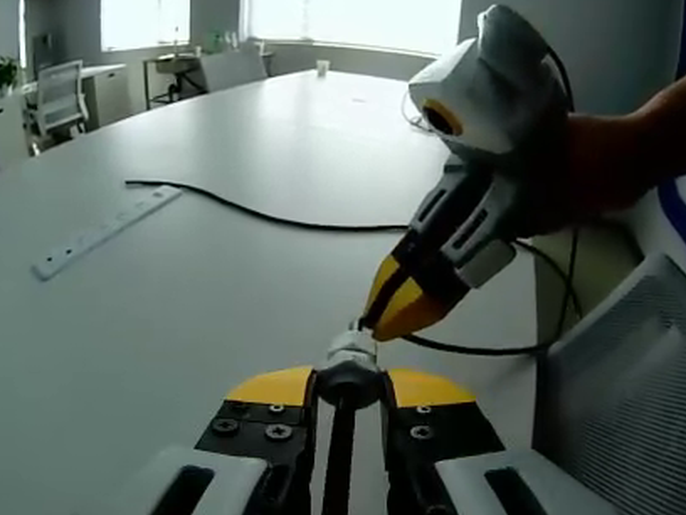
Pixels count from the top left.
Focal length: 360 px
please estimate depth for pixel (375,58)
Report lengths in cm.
218.8 centimetres
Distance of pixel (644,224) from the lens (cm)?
174.1 centimetres
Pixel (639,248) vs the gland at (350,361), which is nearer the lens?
the gland at (350,361)
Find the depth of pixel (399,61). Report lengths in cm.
213.3 centimetres
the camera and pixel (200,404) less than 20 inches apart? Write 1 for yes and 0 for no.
1
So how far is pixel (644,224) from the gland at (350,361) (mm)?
2593 millimetres
